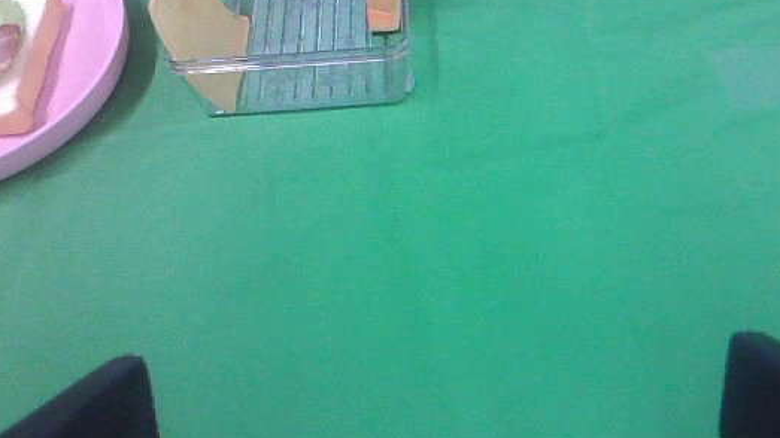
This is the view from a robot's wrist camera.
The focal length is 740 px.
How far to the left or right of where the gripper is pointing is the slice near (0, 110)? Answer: Roughly 0.231 meters to the left for the slice near (0, 110).
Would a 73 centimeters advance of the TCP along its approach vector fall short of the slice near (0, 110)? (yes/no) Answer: No
